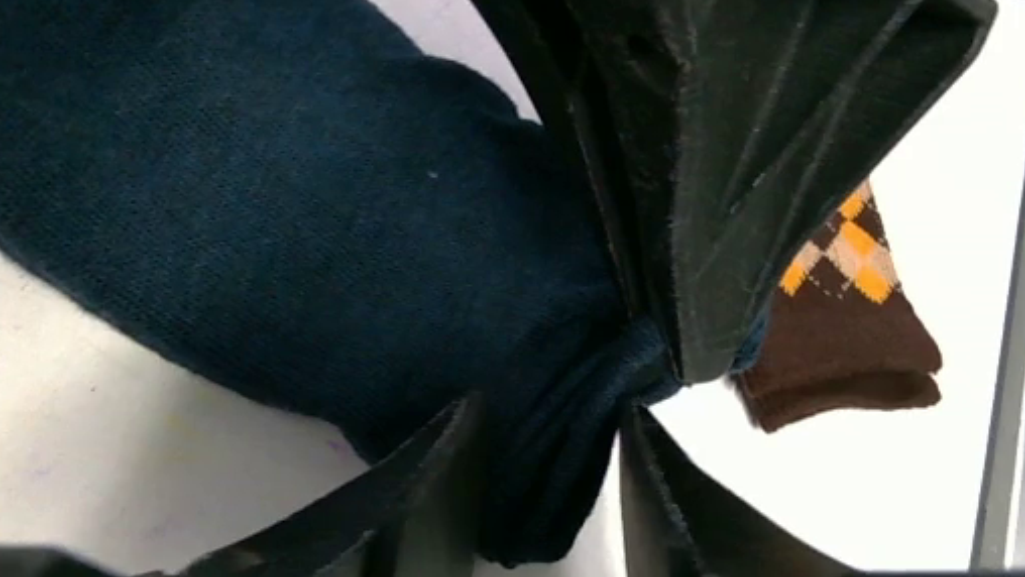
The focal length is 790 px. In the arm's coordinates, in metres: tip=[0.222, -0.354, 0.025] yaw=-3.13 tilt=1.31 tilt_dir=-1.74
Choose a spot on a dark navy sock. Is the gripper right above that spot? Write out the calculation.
Dark navy sock: pixel (243, 198)
Spot straight below the gripper: (536, 422)
Offset right in the image ≈ -0.060 m
Offset up in the image ≈ 0.031 m
Image right, in the arm's axes = (cos(yaw), sin(yaw)) = (cos(-3.13), sin(-3.13)) = (-1.000, -0.012)
Image up, in the arm's axes = (-sin(yaw), cos(yaw)) = (0.012, -1.000)
Move = offset right × image right + offset up × image up = -0.060 × (-1.000, -0.012) + 0.031 × (0.012, -1.000) = (0.060, -0.030) m
New position = tip + move = (0.222, -0.354) + (0.060, -0.030) = (0.282, -0.384) m
Distance to move = √(0.060² + (-0.030)²) = 0.067 m
Lined up (within 0.02 m)? 0.067 ≥ 0.02, so no
